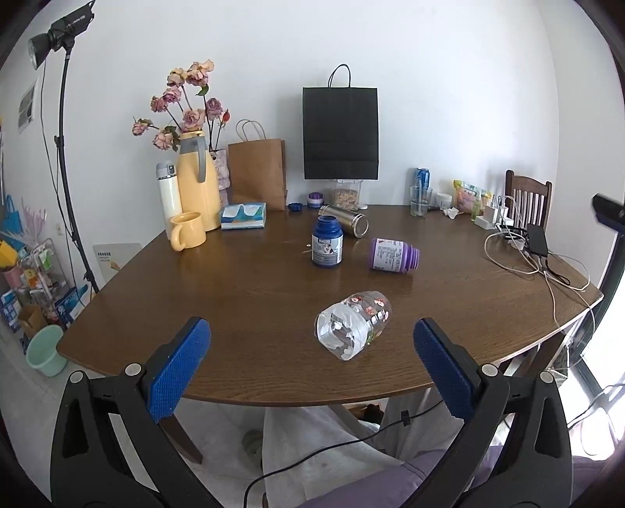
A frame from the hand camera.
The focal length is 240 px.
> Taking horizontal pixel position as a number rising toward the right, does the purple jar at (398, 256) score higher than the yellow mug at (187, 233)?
yes
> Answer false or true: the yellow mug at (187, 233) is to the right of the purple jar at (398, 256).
false
